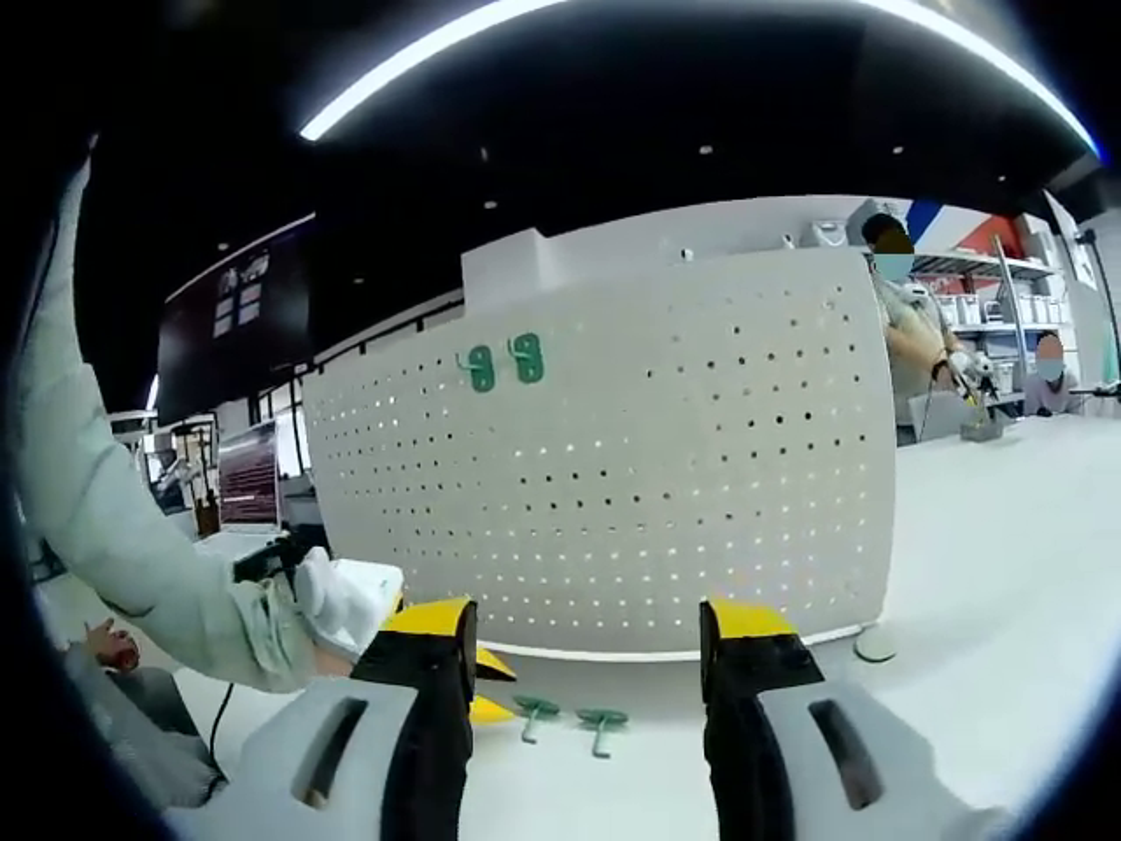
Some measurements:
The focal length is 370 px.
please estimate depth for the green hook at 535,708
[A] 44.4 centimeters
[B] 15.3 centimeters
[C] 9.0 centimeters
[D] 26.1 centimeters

D

